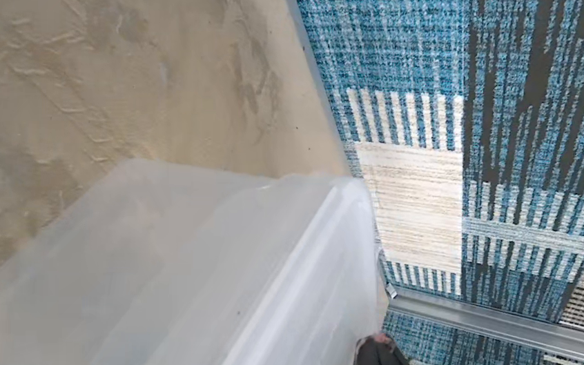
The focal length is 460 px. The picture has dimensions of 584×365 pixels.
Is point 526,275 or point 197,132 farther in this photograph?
point 526,275

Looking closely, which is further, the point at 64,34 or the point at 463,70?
the point at 463,70

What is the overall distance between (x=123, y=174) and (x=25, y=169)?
41 millimetres

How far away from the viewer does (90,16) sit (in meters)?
0.191

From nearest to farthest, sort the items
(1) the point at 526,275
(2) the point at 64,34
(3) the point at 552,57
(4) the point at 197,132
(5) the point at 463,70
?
(2) the point at 64,34 → (4) the point at 197,132 → (3) the point at 552,57 → (5) the point at 463,70 → (1) the point at 526,275

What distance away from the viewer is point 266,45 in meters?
0.298

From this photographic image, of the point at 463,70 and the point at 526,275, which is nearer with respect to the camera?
the point at 463,70

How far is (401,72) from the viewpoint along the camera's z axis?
0.385 metres

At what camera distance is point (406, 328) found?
71.1cm

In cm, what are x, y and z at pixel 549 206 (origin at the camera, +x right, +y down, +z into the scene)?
(25.5, 2.2, 43.2)

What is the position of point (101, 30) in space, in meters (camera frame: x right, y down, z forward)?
(-0.070, -0.051, 0.195)

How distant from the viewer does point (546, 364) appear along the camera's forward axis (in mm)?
605

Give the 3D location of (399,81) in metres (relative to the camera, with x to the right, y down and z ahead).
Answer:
(0.091, -0.076, 0.393)

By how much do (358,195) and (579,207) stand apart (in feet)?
1.130

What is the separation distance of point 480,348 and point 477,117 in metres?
0.410

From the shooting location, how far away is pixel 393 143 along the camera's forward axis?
0.455 metres

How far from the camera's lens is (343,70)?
0.409 m

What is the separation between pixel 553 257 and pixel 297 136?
34.2 cm

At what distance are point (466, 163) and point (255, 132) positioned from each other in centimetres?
23.4

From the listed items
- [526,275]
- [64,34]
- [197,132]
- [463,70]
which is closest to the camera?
[64,34]

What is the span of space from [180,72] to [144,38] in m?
0.025

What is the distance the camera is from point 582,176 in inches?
15.17

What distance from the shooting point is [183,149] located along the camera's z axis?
0.245 m
